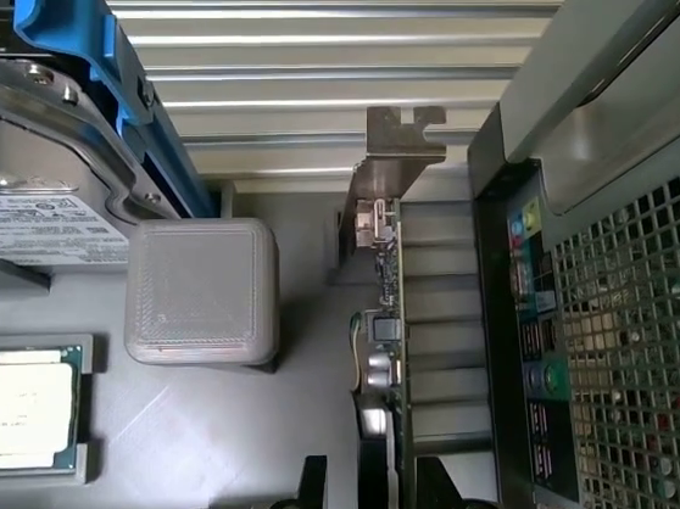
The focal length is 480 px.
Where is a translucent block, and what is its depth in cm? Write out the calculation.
Location: (202, 292)
Edge pixels: (127, 291), (278, 291)
Size in the image = 278 − 127 = 151 px
Real size ≈ 2.9 cm
Distance from the camera = focal length × real size / size in the image = 480 × 2.9 / 151 = 9.2 cm
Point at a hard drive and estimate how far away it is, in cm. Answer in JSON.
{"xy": [21, 155], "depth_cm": 11.3}
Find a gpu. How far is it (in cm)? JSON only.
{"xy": [377, 348], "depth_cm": 15.3}
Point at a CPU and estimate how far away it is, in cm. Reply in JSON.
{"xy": [21, 409], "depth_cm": 20.3}
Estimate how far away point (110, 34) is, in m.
0.093
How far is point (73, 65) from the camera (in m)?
0.091
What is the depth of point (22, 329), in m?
0.222
